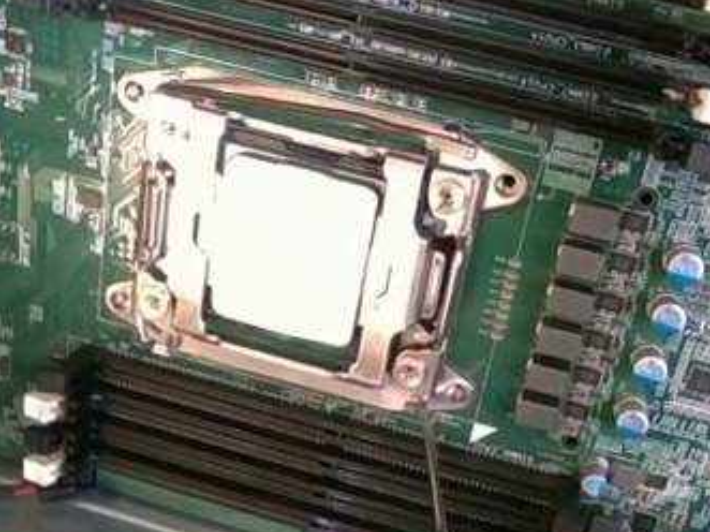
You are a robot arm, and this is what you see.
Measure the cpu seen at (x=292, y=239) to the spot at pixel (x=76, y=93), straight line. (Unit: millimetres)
Around 66 mm.

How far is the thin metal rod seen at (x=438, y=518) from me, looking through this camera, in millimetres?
Around 221 mm.

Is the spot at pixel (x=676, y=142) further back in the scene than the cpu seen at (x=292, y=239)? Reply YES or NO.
NO.

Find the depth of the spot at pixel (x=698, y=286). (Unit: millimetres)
Around 193 mm.

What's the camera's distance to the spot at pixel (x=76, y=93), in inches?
Around 8.7 in.

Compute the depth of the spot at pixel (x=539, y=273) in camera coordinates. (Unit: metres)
Around 0.202 m.

